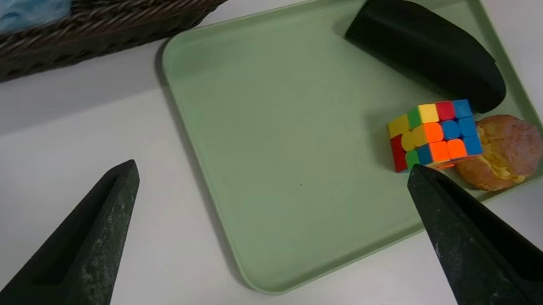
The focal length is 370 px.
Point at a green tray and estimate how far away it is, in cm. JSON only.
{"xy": [288, 100], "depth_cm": 37.5}
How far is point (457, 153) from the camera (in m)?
0.330
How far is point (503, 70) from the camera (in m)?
0.424
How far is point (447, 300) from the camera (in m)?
0.362
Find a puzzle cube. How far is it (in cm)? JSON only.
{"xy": [432, 132], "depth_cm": 33.0}
